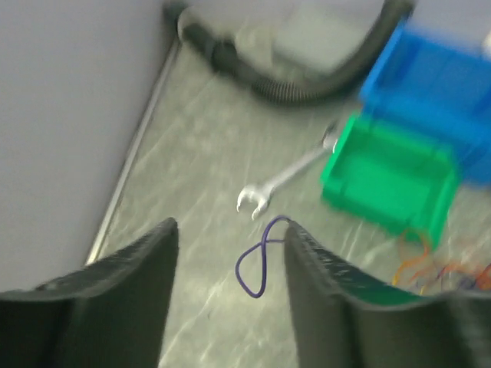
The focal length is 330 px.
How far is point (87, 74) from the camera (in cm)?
47.1
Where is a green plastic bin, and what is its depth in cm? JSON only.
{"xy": [389, 178], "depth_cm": 51.5}
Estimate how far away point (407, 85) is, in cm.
57.2
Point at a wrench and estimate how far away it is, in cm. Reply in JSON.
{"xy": [256, 193], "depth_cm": 51.7}
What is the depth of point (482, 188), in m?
0.499
